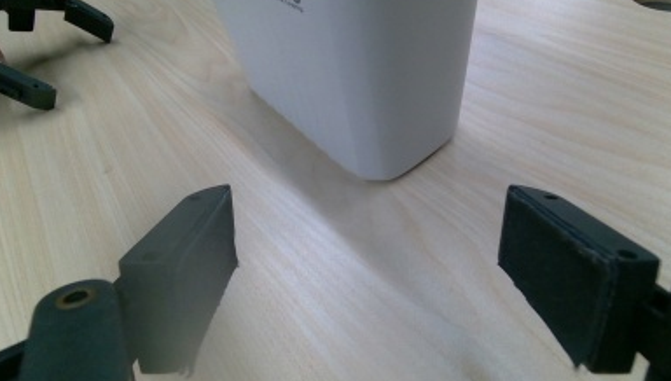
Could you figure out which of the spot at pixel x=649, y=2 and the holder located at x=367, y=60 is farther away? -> The spot at pixel x=649, y=2
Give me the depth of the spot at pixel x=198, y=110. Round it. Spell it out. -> Twenty-six centimetres
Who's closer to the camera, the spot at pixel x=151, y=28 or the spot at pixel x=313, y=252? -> The spot at pixel x=313, y=252
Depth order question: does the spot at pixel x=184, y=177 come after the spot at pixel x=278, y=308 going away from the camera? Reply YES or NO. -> YES
